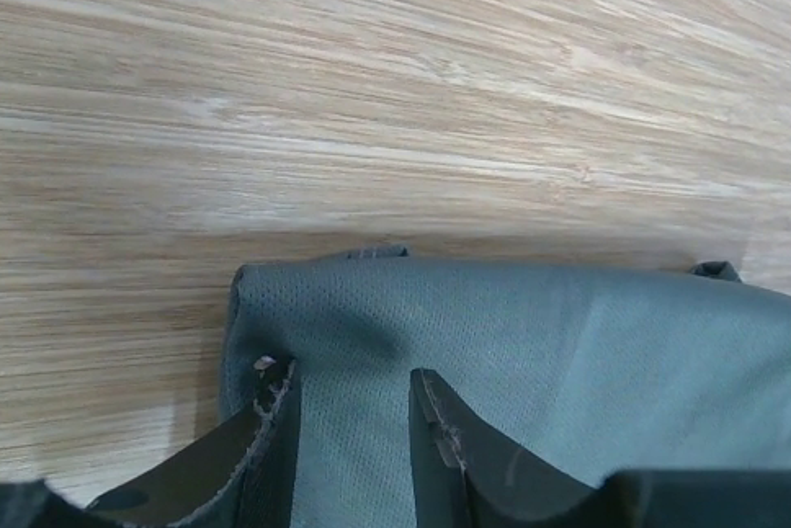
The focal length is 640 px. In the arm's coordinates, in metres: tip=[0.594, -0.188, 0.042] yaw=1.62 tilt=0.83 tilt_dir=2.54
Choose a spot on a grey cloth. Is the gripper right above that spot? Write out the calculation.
Grey cloth: pixel (612, 370)
Spot straight below the gripper: (338, 363)
Error right in the image ~ 0.101 m
Error up in the image ~ -0.021 m
Image right, in the arm's axes = (cos(yaw), sin(yaw)) = (cos(1.62), sin(1.62)) = (-0.049, 0.999)
Image up, in the arm's axes = (-sin(yaw), cos(yaw)) = (-0.999, -0.049)
Move = error right * image right + error up * image up = 0.101 * (-0.049, 0.999) + (-0.021) * (-0.999, -0.049) = (0.016, 0.102) m
Goal = tip + move = (0.594, -0.188) + (0.016, 0.102) = (0.610, -0.086) m
Distance to move = sqrt(0.016**2 + 0.102**2) = 0.103 m
Lined up (within 0.02 m)? 0.103 >= 0.02, so no
